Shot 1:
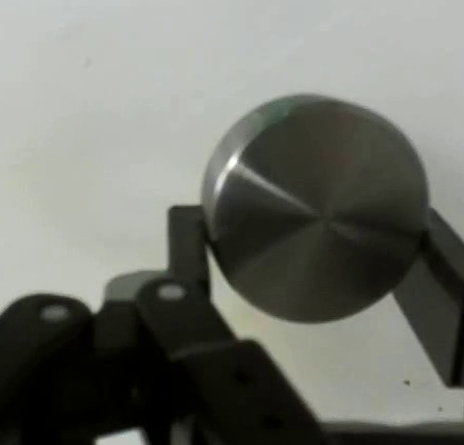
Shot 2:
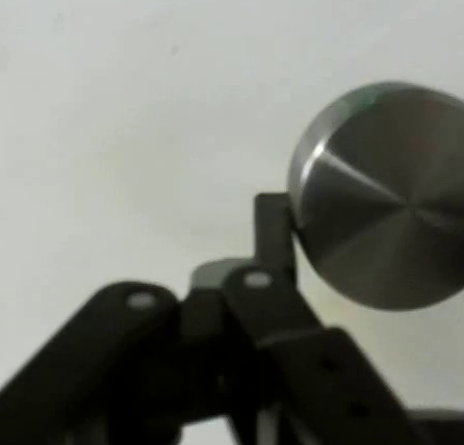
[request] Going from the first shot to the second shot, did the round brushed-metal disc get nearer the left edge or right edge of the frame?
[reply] right edge
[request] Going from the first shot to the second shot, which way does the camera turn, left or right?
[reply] left
